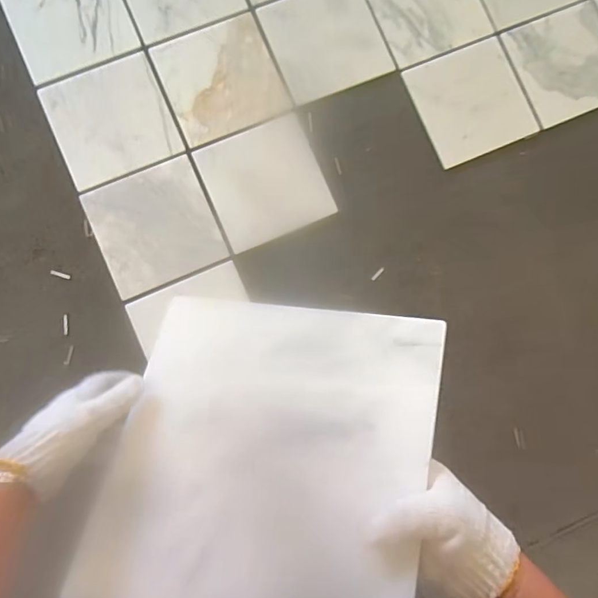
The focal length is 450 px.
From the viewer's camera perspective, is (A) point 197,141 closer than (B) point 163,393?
No

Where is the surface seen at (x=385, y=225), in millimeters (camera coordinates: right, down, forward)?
(250, -212, 1271)

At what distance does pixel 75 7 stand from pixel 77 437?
1.24m

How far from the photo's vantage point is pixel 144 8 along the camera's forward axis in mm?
1176

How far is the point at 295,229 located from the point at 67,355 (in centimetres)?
65.6

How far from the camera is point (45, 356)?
111.5 cm

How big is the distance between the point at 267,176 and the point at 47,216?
22.30 inches

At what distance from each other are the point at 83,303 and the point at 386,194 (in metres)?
0.86

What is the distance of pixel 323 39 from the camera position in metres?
1.22

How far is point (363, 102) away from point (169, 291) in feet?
2.40

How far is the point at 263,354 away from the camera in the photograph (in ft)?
1.56

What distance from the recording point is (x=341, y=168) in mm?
1211

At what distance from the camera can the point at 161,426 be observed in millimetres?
449

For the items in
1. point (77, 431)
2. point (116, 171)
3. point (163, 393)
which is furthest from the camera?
point (116, 171)

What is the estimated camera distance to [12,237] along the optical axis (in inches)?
44.71

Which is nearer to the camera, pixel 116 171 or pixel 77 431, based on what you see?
pixel 77 431

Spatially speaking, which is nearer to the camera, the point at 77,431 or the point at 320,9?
the point at 77,431

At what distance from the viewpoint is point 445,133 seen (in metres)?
1.25

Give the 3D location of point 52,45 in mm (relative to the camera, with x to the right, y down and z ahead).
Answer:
(-639, -659, 1166)

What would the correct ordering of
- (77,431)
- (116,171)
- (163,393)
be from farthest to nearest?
1. (116,171)
2. (163,393)
3. (77,431)

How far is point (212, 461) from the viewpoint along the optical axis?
422 mm

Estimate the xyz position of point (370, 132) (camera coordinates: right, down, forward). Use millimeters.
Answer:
(199, -465, 1229)

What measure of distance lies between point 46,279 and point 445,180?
1.10 metres
